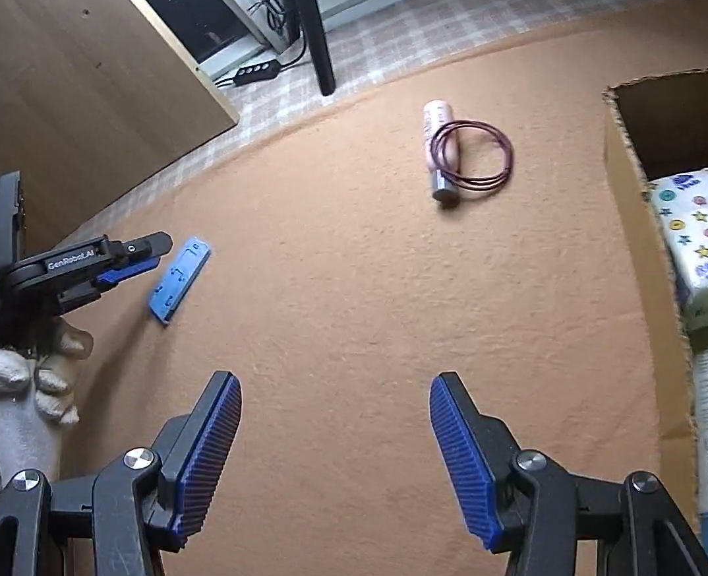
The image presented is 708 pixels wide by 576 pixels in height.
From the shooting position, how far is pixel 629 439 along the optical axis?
150 millimetres

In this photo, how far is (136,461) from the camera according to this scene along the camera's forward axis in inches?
2.77

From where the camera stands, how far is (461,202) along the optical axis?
24.0 centimetres

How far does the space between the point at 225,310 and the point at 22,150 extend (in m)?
0.42

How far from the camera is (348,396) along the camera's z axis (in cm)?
22.9

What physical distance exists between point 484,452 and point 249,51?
514 mm

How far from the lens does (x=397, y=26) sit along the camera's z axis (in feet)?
1.14

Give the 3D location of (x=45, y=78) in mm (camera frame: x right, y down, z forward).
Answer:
(-351, -239, 318)

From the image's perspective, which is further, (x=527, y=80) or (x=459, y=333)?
(x=527, y=80)

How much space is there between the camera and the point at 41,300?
0.710 ft

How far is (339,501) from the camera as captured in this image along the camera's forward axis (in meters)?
0.20

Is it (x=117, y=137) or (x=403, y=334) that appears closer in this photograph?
(x=403, y=334)

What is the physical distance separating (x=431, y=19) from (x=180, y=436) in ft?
1.31

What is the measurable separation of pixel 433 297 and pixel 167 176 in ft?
1.19

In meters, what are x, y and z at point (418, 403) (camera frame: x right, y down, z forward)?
(0.035, 0.061, 0.208)

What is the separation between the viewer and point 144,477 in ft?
0.22

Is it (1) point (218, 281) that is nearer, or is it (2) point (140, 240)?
(2) point (140, 240)

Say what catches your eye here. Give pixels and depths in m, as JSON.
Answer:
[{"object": "pink tube", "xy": [439, 151], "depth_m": 0.238}, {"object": "black tripod", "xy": [312, 9], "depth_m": 0.296}, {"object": "open cardboard box", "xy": [642, 227], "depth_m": 0.141}, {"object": "cloth", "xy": [365, 313], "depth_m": 0.243}, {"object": "wooden panel", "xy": [55, 49], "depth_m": 0.292}]
